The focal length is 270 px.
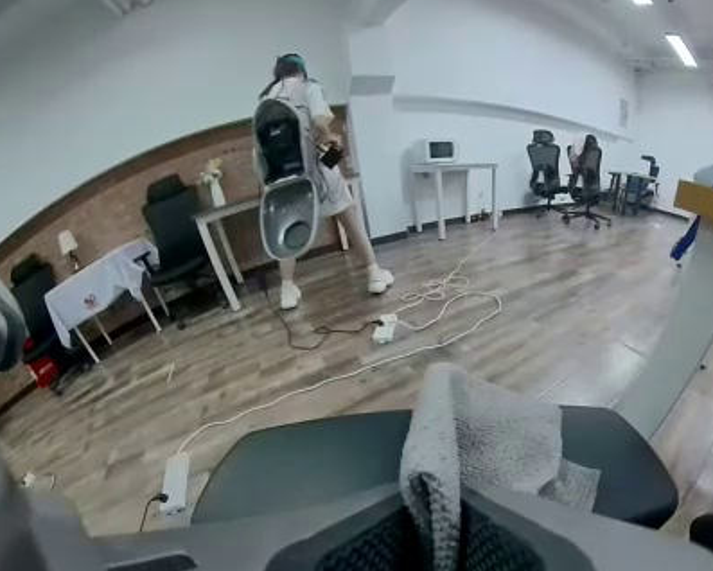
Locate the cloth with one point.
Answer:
(484, 433)

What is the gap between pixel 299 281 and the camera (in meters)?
2.41

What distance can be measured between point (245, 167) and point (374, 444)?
113.37 inches

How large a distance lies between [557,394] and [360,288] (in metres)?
1.49

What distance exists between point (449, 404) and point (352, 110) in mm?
2927

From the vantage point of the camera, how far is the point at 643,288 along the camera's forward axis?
120.4 cm

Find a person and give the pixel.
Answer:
(316, 108)

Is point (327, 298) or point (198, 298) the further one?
point (198, 298)

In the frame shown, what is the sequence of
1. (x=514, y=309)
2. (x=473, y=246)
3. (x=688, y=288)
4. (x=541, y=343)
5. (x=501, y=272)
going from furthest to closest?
(x=473, y=246), (x=501, y=272), (x=514, y=309), (x=541, y=343), (x=688, y=288)

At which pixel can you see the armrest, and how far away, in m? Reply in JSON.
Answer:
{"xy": [277, 469], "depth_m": 0.123}

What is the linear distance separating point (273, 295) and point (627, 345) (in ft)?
7.79

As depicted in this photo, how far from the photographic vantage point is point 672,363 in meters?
0.14

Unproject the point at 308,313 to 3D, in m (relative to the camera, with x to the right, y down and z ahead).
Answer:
(-0.316, 0.175, 1.811)

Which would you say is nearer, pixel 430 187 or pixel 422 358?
pixel 422 358

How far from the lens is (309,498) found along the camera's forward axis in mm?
104

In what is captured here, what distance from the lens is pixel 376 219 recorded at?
2.89m

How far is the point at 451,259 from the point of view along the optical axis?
219.5 centimetres

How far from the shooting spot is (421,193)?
118.21 inches

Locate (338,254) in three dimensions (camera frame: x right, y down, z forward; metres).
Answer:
(-0.186, -0.321, 2.904)

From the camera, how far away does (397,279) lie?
2007mm
